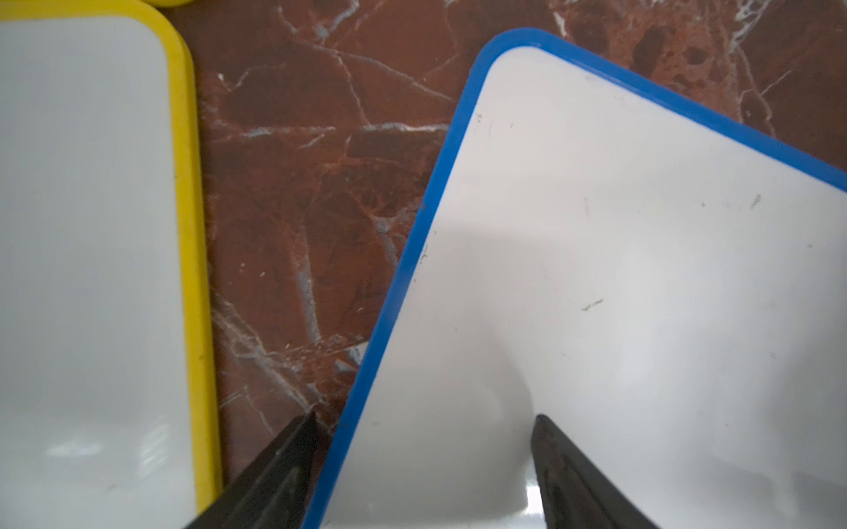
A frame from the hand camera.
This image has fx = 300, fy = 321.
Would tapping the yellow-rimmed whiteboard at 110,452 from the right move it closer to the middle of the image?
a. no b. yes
a.
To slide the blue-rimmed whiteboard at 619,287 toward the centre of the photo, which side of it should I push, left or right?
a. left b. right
b.
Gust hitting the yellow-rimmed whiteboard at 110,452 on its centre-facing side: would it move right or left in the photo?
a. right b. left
b.
